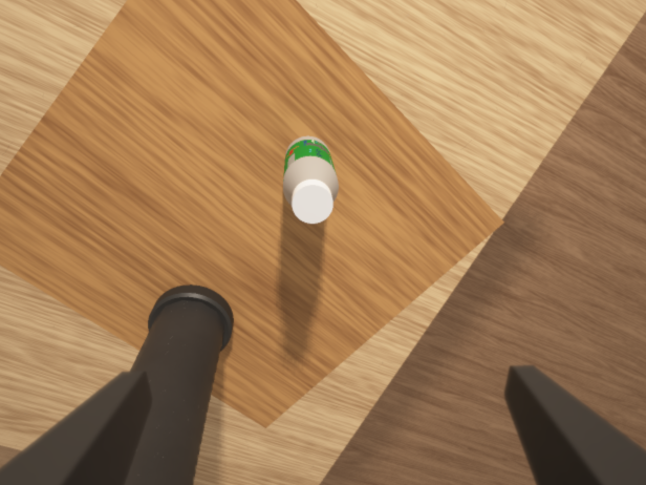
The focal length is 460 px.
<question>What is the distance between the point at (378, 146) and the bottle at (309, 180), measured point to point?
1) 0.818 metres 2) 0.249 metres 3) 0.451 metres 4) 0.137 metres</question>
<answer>4</answer>
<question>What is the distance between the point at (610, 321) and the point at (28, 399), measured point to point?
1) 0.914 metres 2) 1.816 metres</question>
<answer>2</answer>
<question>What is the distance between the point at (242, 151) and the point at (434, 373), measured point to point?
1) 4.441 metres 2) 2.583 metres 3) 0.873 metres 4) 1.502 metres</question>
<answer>4</answer>
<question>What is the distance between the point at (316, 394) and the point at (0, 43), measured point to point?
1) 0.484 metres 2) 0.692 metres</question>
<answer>1</answer>
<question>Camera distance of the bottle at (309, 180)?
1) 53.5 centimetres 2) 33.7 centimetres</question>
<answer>2</answer>
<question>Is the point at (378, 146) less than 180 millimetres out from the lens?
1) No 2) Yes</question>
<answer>1</answer>
